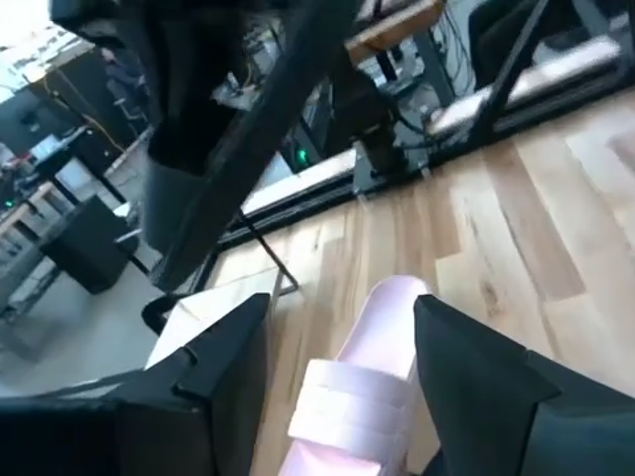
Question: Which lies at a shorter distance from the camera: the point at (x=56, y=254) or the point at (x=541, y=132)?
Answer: The point at (x=541, y=132)

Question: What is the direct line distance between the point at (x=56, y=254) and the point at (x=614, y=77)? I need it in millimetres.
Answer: 3600 millimeters

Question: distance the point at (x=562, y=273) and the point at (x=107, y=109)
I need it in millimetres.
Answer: 4783 millimeters

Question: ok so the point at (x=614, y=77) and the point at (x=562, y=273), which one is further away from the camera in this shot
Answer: The point at (x=614, y=77)

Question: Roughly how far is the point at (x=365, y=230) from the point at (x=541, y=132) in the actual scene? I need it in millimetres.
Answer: 279 millimeters

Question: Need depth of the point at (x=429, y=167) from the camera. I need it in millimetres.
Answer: 671 millimeters

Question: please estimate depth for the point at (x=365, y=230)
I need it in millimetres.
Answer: 645 millimeters

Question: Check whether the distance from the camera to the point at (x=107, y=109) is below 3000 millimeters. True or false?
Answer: False

